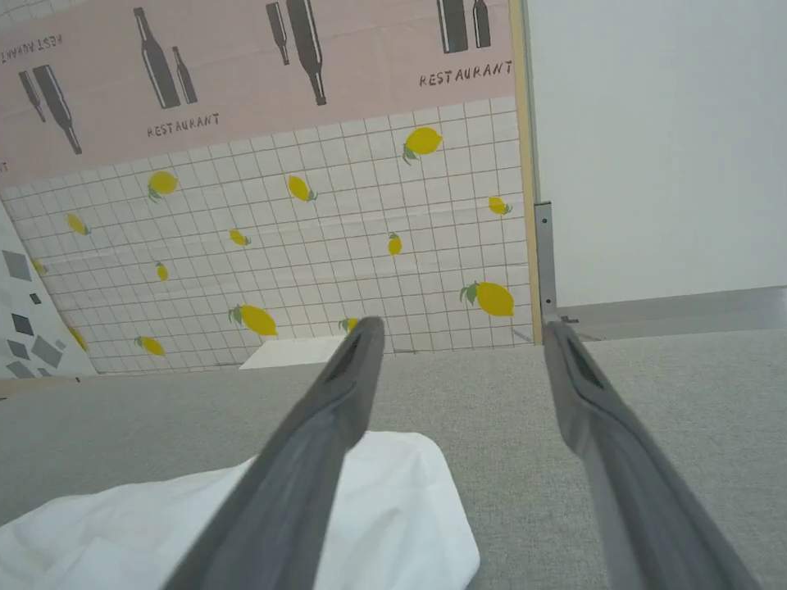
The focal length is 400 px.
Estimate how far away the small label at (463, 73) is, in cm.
73.5
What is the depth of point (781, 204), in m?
0.932
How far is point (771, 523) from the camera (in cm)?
20.2
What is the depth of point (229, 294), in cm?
98.5
